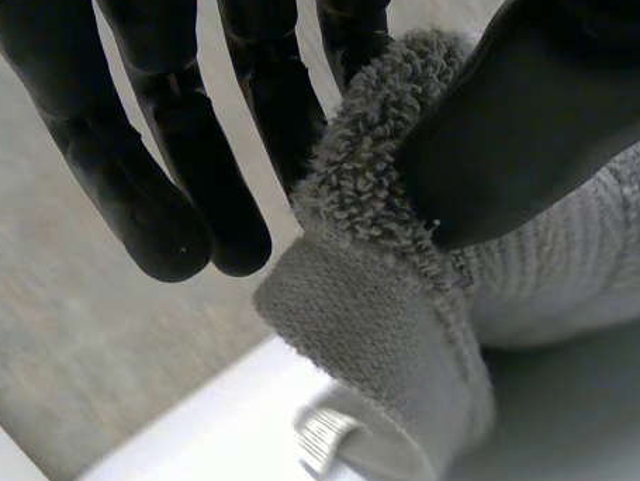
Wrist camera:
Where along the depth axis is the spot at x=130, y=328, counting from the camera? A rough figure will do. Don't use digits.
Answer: six hundred sixty-three millimetres
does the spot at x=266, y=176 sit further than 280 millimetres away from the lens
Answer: yes
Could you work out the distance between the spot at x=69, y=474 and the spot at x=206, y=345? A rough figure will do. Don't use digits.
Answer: two hundred twenty-four millimetres
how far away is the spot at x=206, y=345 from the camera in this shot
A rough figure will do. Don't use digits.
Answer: six hundred eighty-two millimetres
